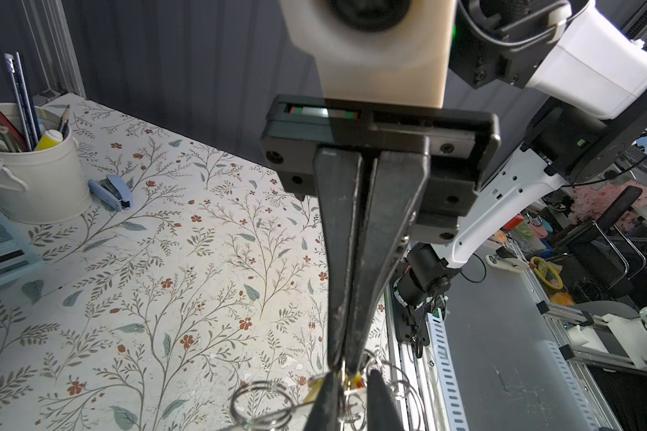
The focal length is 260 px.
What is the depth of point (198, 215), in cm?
48.2
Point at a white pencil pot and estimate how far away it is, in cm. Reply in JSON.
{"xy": [44, 178], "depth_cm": 33.0}
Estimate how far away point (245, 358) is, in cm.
37.2
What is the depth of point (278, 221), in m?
0.553
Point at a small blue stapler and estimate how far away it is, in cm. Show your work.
Position in the image: (109, 190)
Edges: (100, 181), (130, 204)
Apparent size = √((130 - 100)² + (204 - 181)²) = 38 px
Physical size ≈ 6.1 cm
Distance from the camera = focal length · physical size / apparent size = 260 · 6.1 / 38 = 41.7 cm
